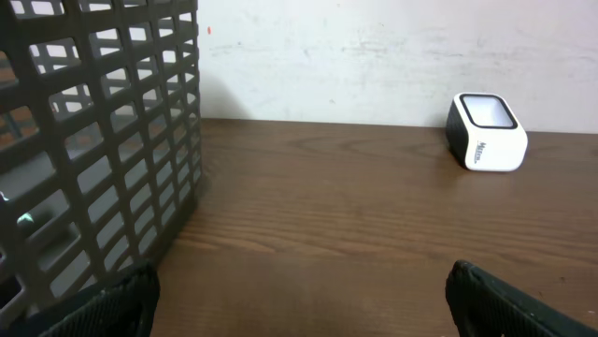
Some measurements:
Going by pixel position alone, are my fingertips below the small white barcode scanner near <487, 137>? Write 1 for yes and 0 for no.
1

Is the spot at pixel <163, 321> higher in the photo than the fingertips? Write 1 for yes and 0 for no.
0

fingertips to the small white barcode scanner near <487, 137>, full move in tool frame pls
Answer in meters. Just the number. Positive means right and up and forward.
[0.269, -0.078, 0.341]

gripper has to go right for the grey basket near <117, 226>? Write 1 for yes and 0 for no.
0

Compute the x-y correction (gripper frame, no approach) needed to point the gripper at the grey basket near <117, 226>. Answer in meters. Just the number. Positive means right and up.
[-0.138, -0.066]

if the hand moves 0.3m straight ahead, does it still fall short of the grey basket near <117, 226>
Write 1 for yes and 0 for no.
0

